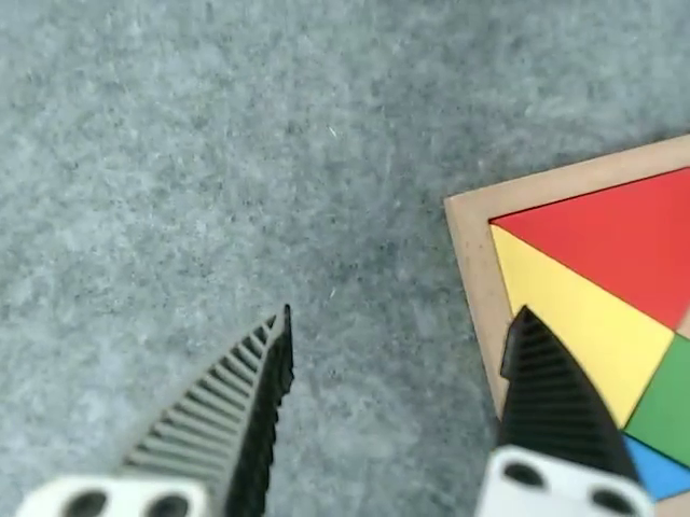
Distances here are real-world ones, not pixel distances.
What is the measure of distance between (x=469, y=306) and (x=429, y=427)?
0.126ft

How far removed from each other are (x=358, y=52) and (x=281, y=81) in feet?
0.080

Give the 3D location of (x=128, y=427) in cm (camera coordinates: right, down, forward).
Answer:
(-5.9, 5.0, 14.1)

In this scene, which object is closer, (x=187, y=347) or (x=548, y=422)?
(x=548, y=422)

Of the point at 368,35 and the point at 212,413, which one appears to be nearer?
the point at 212,413

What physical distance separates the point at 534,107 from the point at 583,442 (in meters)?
0.104

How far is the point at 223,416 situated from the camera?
0.292ft

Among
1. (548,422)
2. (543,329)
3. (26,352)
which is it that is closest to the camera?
(548,422)

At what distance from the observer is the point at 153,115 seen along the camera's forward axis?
5.58 inches

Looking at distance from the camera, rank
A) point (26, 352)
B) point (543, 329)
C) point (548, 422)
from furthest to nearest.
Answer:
point (26, 352)
point (543, 329)
point (548, 422)

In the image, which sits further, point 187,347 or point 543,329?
point 187,347

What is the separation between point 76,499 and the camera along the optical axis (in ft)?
0.228

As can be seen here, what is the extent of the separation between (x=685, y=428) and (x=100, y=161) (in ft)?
0.618

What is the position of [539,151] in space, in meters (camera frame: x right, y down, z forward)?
(0.062, -0.031, 0.149)

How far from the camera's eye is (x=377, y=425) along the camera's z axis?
147mm

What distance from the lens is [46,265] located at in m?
0.139

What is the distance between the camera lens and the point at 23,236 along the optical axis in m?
0.139

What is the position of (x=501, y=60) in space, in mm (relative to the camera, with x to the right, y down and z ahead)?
(51, -58, 149)

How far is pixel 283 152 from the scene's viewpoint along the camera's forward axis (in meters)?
0.144

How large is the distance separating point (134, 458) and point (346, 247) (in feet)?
0.270

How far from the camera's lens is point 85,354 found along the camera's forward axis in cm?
14.0

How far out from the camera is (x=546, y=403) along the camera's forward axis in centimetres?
9.0
